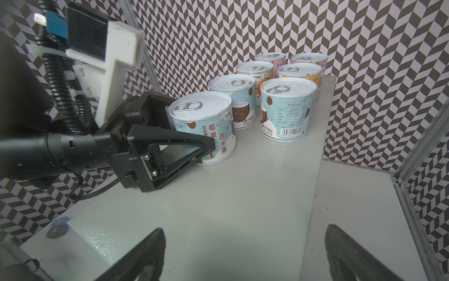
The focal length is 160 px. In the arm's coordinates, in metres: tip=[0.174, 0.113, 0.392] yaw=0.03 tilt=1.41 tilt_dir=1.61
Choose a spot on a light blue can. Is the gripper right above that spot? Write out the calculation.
Light blue can: pixel (287, 96)
Spot straight below the gripper: (244, 265)
Gap right in the picture ≈ 0.062 m
Gap up in the picture ≈ 0.140 m
Picture right, in the arm's axes = (cos(yaw), sin(yaw)) = (cos(0.03), sin(0.03)) = (1.000, 0.030)
Picture up, in the arm's axes = (-sin(yaw), cos(yaw)) = (-0.030, 1.000)
Move = gap right · picture right + gap up · picture up = 0.062 · (1.000, 0.030) + 0.140 · (-0.030, 1.000) = (0.058, 0.142) m
New position = tip + move = (0.174, 0.113) + (0.058, 0.142) = (0.232, 0.255) m
Distance to move = √(0.058² + 0.142²) = 0.153 m
Lined up (within 0.02 m)? 0.153 ≥ 0.02, so no
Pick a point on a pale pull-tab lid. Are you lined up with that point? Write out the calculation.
Pale pull-tab lid: pixel (192, 105)
Spot straight below the gripper: (244, 265)
Gap right in the picture ≈ -0.054 m
Gap up in the picture ≈ 0.142 m
Picture right, in the arm's axes = (cos(yaw), sin(yaw)) = (cos(0.03), sin(0.03)) = (1.000, 0.030)
Picture up, in the arm's axes = (-sin(yaw), cos(yaw)) = (-0.030, 1.000)
Move = gap right · picture right + gap up · picture up = -0.054 · (1.000, 0.030) + 0.142 · (-0.030, 1.000) = (-0.058, 0.140) m
New position = tip + move = (0.174, 0.113) + (-0.058, 0.140) = (0.116, 0.253) m
Distance to move = √((-0.058)² + 0.140²) = 0.152 m
Lined up (within 0.02 m)? 0.152 ≥ 0.02, so no
